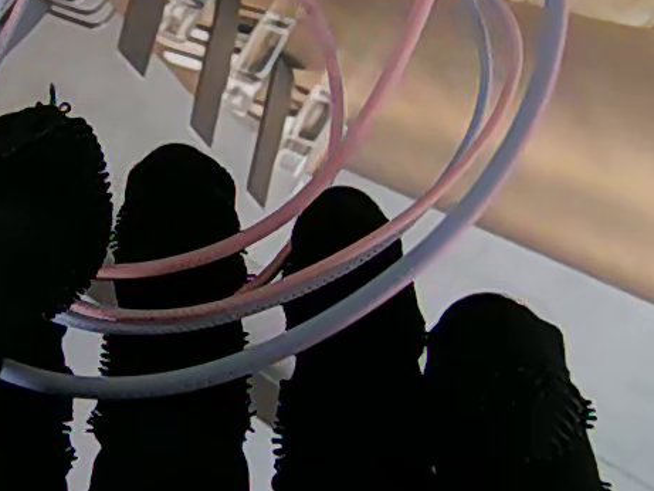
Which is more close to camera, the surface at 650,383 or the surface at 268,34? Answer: The surface at 650,383
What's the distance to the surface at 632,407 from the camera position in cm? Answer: 45.8 cm
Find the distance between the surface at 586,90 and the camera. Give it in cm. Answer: 49.5 cm
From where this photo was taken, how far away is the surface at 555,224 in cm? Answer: 49.0 cm
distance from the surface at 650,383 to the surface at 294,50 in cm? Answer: 32.2 cm
